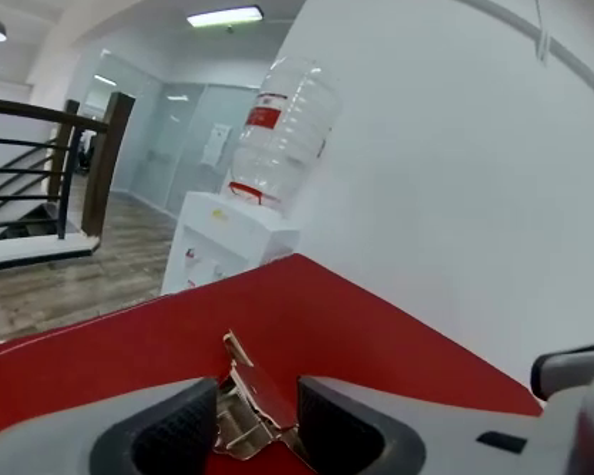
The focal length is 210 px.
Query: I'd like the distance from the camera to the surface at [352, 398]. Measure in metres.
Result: 0.077 metres
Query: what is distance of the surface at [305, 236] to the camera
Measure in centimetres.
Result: 78.9 centimetres
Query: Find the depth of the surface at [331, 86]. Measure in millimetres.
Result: 576 millimetres
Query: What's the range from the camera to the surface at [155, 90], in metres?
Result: 3.311 metres
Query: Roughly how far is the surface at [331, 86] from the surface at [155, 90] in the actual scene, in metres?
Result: 4.608 metres
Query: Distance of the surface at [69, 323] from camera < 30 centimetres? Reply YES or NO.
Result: NO
